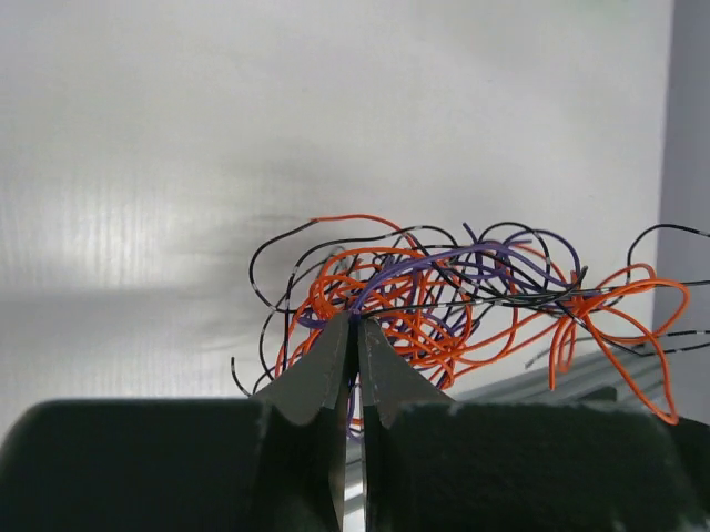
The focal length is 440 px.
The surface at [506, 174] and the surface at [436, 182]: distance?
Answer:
9.0 centimetres
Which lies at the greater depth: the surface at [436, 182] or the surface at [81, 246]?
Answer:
The surface at [436, 182]
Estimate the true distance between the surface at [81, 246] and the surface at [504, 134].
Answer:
32.4 centimetres
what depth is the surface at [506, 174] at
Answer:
36.7 centimetres
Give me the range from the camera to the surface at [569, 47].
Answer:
42.0 centimetres
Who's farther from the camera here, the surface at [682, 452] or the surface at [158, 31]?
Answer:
The surface at [158, 31]
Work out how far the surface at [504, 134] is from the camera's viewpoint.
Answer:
36.3 centimetres
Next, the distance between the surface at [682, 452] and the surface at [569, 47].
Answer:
50.3 centimetres
